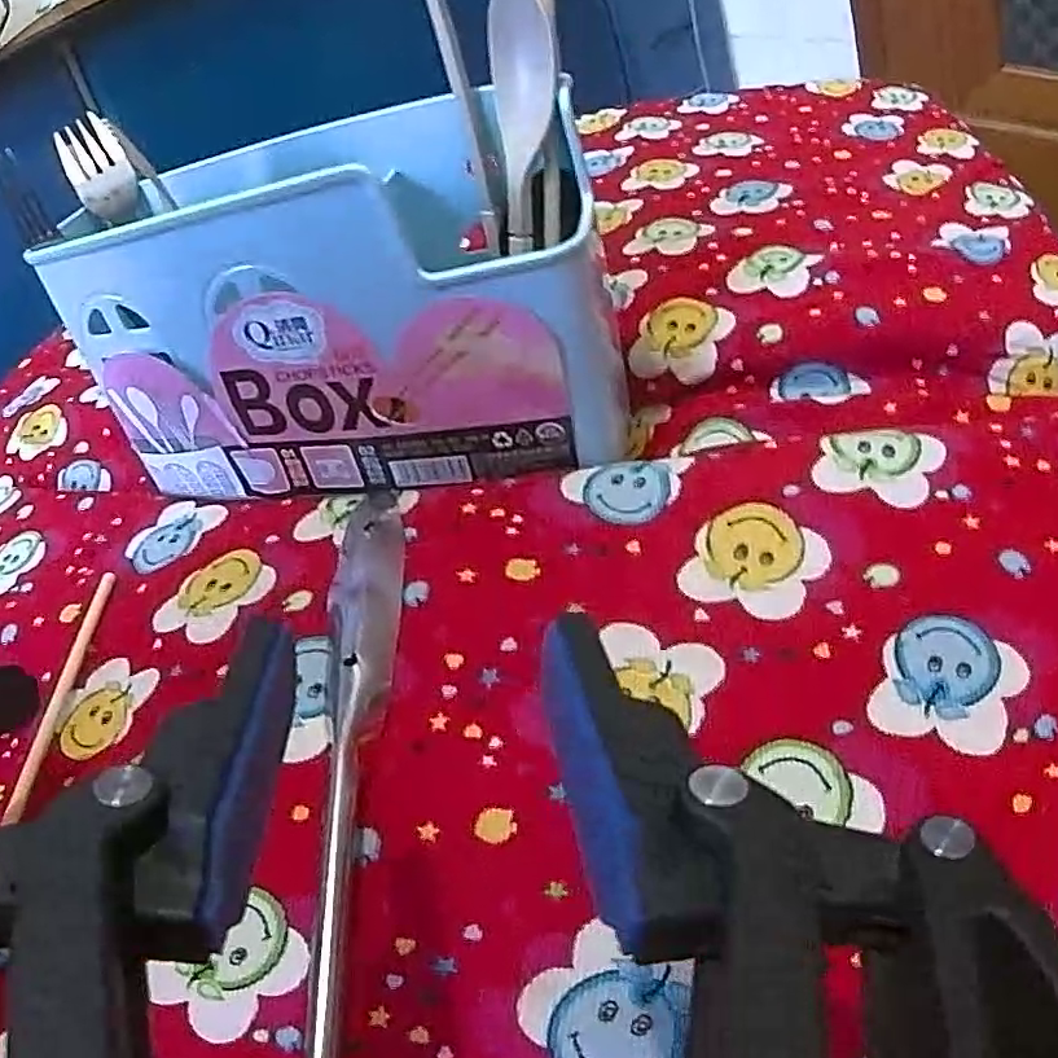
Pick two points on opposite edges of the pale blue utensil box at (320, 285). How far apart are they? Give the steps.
Physical size ≈ 12.6 cm
Endpoints: (292, 135), (358, 490)
Size in the image = √((358 − 292)² + (490 − 135)²) = 361 px
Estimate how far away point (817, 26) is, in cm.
124.2
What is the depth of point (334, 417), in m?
0.252
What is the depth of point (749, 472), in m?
0.210
